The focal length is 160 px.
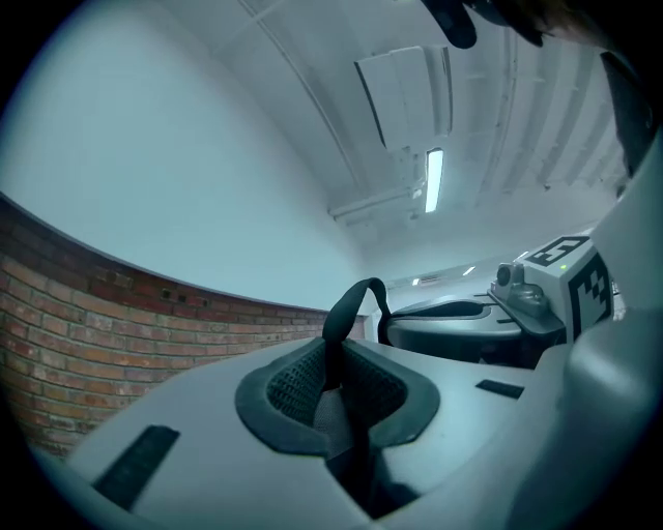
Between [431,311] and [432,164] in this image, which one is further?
[432,164]

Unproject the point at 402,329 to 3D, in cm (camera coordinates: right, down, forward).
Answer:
(5.4, 5.2, 10.9)

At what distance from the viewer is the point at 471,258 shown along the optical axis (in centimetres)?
262.1

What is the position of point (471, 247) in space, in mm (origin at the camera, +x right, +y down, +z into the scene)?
(2950, -298, 2662)

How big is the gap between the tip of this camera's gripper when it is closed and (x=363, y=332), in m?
3.321

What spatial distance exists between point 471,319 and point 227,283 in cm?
85.0

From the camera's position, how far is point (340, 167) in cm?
187.0

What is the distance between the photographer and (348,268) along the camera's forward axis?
2418 mm

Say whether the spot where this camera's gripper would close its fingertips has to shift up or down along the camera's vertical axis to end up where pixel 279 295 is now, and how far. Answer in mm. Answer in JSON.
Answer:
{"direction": "down", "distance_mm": 170}

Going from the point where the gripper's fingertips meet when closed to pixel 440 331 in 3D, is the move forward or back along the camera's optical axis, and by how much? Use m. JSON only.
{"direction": "back", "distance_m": 0.020}

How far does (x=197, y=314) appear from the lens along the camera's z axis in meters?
0.586

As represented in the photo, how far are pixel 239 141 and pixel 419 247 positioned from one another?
3.424 meters

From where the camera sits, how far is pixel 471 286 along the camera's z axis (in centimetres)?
454.0

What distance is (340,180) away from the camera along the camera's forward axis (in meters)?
2.067

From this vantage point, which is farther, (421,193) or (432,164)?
(421,193)

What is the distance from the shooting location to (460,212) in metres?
2.909

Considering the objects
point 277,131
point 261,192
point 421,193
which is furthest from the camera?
point 421,193

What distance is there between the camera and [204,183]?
606 millimetres

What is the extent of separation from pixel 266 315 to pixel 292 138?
1.779 meters

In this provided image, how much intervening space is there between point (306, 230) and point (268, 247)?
1.859 ft

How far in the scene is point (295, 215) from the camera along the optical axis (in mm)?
1360

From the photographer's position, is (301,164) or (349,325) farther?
(301,164)

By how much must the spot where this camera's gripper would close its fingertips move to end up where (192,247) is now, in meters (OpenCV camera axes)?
(-0.609, -0.114, 0.429)

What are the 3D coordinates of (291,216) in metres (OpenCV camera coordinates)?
(-0.349, -0.388, 1.293)

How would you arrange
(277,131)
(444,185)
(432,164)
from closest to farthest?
(277,131), (432,164), (444,185)

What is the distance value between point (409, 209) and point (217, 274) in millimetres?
2927

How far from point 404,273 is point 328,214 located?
2.054 metres
